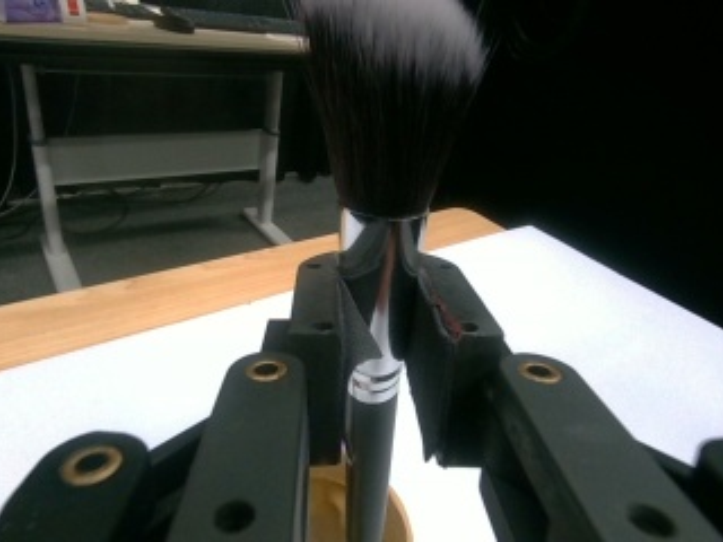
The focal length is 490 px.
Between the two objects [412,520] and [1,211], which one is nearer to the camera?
[412,520]

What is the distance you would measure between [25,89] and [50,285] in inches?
22.32

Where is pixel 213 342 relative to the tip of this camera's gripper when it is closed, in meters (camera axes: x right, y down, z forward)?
(-0.109, 0.044, 0.234)

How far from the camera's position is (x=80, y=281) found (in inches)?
56.93

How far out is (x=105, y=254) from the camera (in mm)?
1596

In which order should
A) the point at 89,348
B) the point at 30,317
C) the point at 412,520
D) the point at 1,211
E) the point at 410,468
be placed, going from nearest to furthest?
1. the point at 412,520
2. the point at 410,468
3. the point at 89,348
4. the point at 30,317
5. the point at 1,211

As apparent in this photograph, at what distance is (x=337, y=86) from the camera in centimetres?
7.7

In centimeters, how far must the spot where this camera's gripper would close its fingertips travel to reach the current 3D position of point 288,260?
39.1

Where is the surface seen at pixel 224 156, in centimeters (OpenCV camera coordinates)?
(-49.9, -41.5, 175.3)

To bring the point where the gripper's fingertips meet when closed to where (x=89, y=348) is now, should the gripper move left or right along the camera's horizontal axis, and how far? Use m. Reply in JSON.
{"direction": "left", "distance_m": 0.186}

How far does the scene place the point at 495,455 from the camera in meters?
0.075

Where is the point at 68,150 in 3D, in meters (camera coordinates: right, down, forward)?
(-0.884, -0.366, 1.416)

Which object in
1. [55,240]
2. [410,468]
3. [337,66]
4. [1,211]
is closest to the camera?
[337,66]

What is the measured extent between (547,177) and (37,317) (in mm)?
1294

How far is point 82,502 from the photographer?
0.162 feet

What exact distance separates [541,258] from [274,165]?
55.43 inches

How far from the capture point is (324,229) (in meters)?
2.085

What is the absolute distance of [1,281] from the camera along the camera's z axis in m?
1.404

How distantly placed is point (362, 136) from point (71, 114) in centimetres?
161.4

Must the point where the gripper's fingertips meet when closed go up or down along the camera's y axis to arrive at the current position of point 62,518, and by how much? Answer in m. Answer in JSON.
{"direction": "down", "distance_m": 0.018}

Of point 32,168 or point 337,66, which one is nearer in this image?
point 337,66

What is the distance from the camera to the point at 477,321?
79mm

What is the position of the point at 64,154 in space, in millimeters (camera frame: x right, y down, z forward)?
(-897, -352, 1413)

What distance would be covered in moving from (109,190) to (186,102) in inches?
25.43

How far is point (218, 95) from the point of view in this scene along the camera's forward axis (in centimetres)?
162.8

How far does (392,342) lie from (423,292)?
0.49 inches
